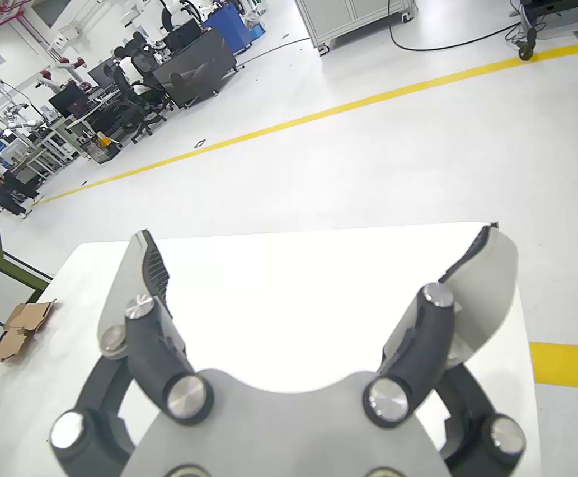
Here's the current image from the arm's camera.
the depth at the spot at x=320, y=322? 0.299 meters.
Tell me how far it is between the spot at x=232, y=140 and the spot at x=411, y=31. 1.313 meters.
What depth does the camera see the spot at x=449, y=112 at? 0.946 meters.
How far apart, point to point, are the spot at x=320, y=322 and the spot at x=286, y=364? 0.057 meters.
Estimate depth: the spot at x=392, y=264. 0.290 meters.
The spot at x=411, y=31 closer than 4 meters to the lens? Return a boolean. True
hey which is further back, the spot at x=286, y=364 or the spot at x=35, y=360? The spot at x=35, y=360.
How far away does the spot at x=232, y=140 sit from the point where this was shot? 1.736 meters.
